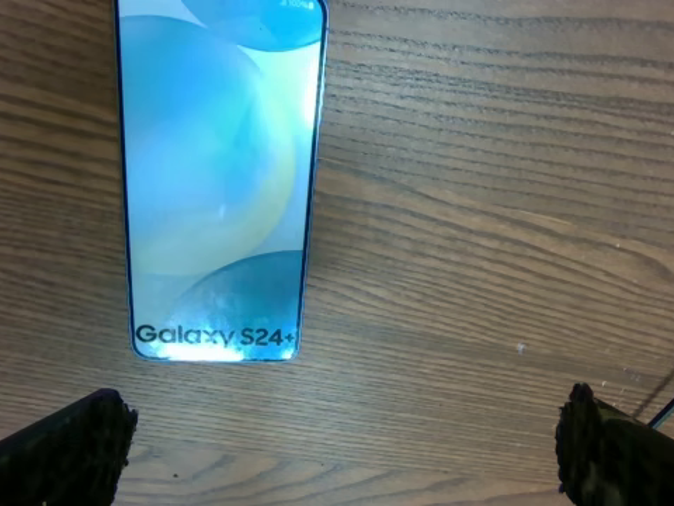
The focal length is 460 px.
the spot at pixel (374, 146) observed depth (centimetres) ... 20
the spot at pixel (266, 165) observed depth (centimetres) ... 18
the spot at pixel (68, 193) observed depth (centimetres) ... 19
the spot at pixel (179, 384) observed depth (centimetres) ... 23
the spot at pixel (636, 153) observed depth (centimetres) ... 21
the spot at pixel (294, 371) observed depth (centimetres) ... 23
